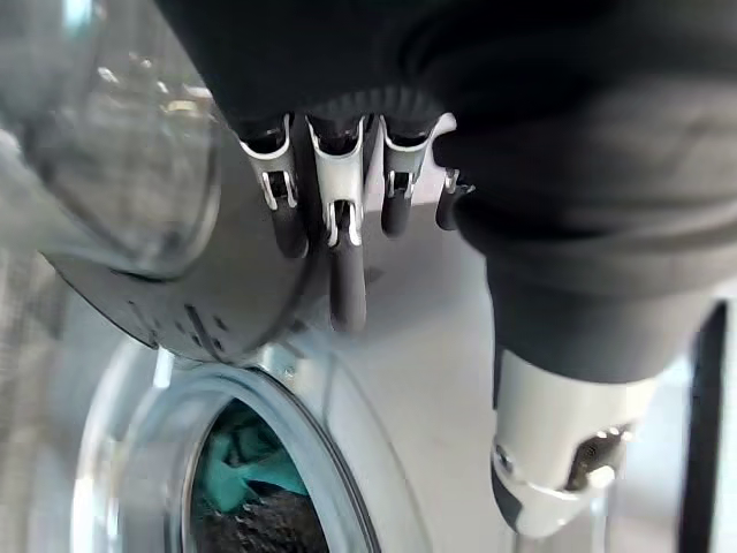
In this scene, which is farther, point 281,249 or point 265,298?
point 265,298

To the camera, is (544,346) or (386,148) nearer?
(544,346)

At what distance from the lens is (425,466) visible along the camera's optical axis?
0.219 metres

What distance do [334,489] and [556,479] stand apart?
205mm

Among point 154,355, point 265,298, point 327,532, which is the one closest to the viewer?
point 265,298

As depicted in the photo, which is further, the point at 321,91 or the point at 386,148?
the point at 386,148

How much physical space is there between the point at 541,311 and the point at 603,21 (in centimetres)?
4.4

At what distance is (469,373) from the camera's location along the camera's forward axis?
21.2cm

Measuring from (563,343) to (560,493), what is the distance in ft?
0.151

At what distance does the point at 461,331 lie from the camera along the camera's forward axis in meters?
0.218

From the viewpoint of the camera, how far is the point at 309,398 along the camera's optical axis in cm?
27.7

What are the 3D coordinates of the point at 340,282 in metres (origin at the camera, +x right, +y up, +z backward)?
(-0.015, 0.006, -0.140)

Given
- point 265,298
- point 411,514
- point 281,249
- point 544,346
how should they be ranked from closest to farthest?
point 544,346 → point 281,249 → point 265,298 → point 411,514

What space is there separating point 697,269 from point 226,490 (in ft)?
1.732

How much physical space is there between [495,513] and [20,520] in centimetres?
67.9

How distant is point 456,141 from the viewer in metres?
0.063

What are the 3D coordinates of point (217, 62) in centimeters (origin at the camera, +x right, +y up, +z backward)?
(-3.1, 4.6, -7.0)

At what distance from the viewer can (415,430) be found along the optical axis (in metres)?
0.226

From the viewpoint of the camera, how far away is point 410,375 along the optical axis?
0.232 metres

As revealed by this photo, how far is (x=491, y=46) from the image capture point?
0.047 meters

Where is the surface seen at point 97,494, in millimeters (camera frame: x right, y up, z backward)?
(-326, -228, -417)

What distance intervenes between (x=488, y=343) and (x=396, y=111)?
0.161m

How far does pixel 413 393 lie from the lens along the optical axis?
230 mm
